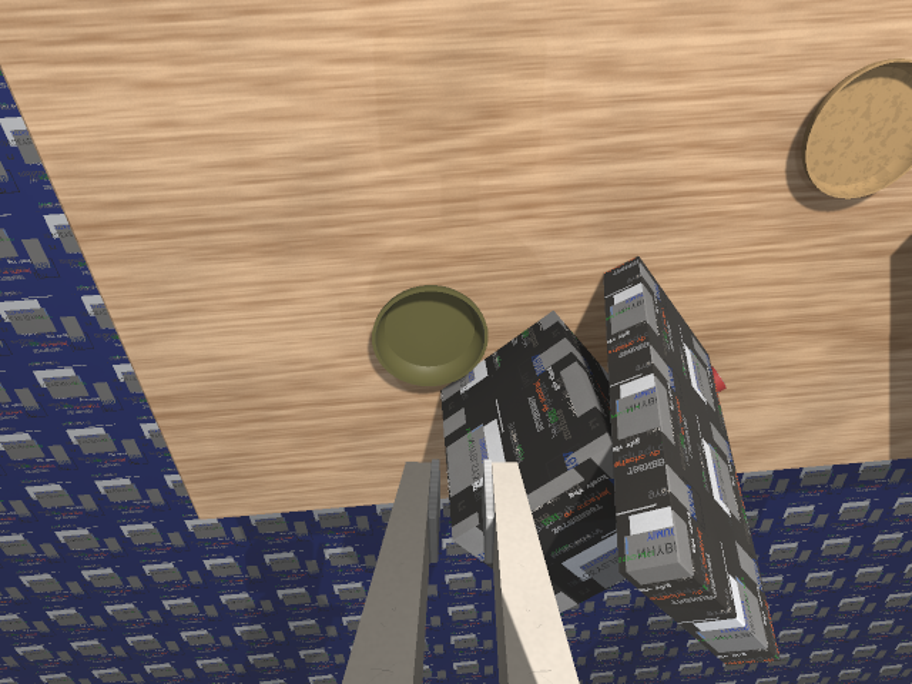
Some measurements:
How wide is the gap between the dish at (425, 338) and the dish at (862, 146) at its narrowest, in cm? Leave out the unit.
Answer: 15
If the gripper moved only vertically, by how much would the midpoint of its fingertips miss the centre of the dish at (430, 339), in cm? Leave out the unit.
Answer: 7
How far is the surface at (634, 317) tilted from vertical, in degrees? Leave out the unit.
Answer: 0
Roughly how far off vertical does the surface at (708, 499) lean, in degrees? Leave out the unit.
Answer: 17
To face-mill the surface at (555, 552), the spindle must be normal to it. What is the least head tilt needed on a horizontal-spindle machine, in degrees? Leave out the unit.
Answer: 90
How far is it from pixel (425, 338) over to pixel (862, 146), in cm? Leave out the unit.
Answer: 21
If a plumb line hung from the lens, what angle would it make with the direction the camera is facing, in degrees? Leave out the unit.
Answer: 33
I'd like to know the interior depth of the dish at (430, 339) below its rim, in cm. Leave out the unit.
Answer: 1
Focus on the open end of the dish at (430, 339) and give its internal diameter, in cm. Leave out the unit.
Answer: 5
